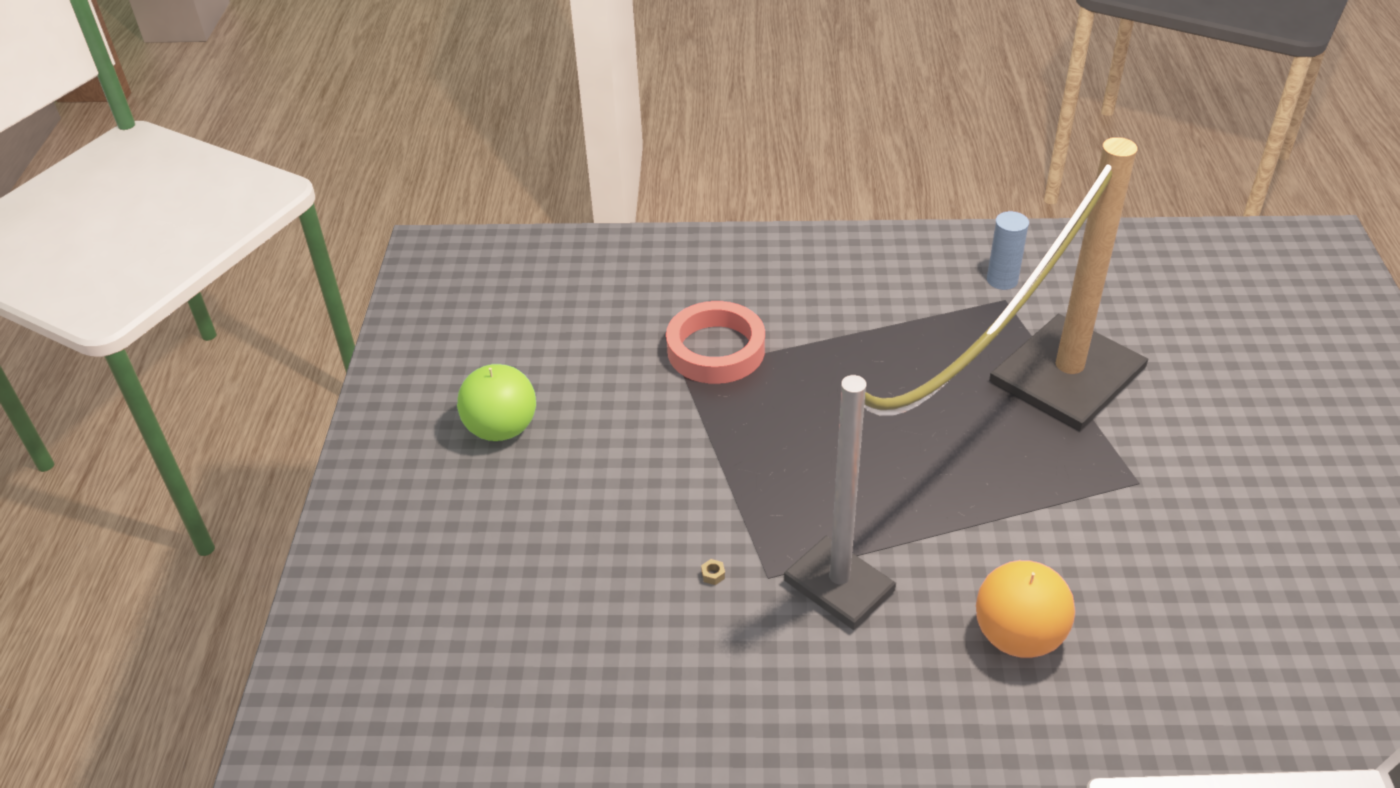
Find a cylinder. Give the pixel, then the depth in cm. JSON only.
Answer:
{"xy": [1007, 250], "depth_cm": 138.2}

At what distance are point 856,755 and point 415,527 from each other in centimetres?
45.8

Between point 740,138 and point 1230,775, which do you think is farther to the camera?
point 740,138

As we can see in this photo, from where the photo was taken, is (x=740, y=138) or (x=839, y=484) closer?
(x=839, y=484)

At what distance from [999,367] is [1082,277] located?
135 mm

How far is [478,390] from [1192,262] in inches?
31.69

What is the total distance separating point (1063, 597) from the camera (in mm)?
1040

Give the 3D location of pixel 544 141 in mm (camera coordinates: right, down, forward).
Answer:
(-348, -564, 2882)

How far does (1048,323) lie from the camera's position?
4.437ft

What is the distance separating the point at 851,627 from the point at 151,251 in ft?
4.17

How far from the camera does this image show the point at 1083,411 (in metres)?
1.26

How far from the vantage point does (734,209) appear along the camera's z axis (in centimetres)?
267.6

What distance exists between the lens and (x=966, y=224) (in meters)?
1.51

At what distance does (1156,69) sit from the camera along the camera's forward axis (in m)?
3.02

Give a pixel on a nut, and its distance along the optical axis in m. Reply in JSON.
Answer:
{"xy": [713, 577], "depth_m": 1.133}

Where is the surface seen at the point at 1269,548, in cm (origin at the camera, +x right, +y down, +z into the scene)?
(50.8, 13.8, 115.0)

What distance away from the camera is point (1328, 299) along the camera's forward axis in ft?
4.57

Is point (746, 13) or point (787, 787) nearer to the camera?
point (787, 787)

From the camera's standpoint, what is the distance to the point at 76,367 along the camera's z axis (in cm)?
238.3
